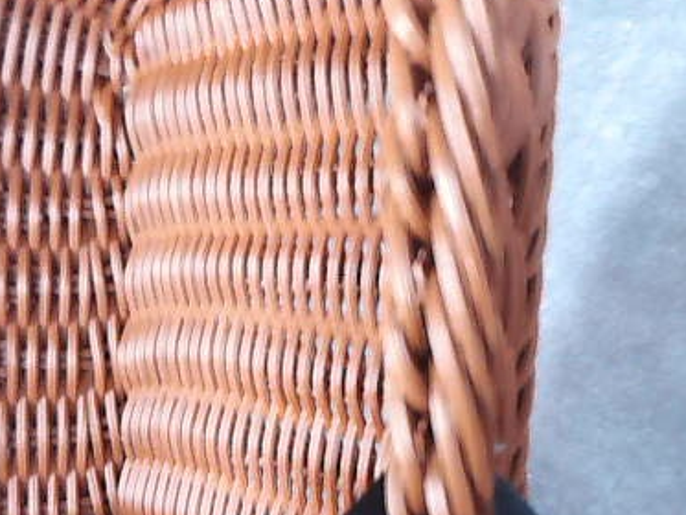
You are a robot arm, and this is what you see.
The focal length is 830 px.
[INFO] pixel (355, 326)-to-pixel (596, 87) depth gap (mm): 280
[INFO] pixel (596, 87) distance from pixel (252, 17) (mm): 301
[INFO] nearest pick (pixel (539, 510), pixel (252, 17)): pixel (252, 17)
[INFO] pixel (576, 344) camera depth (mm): 394
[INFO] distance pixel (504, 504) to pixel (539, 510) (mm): 281
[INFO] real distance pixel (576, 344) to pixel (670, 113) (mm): 136
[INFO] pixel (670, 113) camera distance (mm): 426
